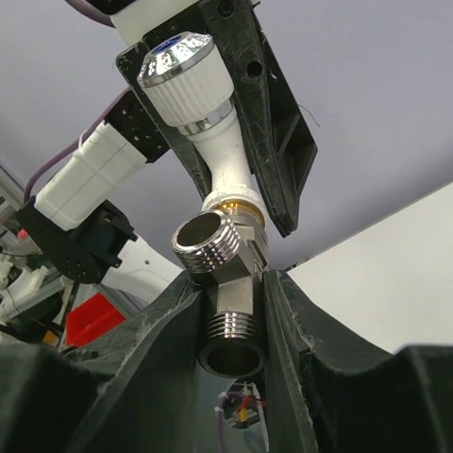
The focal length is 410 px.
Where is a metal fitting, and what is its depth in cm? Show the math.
Pixel: (219, 243)
Endpoints: (212, 210), (249, 374)
Size in pixels = sqrt((249 - 212)^2 + (374 - 210)^2) = 168 px
Real size ≈ 5.3 cm
Distance = focal length * real size / size in pixels = 410 * 5.3 / 168 = 12.9 cm
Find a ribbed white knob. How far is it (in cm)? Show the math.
Pixel: (183, 75)
Endpoints: (166, 41), (209, 127)
Size in pixels = sqrt((209 - 166)^2 + (127 - 41)^2) = 96 px
Real size ≈ 4.1 cm
Distance = focal length * real size / size in pixels = 410 * 4.1 / 96 = 17.5 cm
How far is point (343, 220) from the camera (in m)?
0.856
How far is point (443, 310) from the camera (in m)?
0.596
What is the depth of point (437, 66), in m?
0.715
